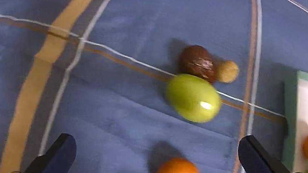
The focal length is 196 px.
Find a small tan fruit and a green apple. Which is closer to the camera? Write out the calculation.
Small tan fruit: at (228, 71), depth ≈ 19.0 cm
Green apple: at (193, 98), depth ≈ 16.2 cm
Comparison: 16.2 < 19.0
Closer: green apple
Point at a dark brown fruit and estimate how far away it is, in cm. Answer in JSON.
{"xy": [198, 64], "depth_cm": 17.9}
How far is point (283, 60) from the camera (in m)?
0.225
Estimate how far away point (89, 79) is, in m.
0.186
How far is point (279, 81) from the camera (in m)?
0.213
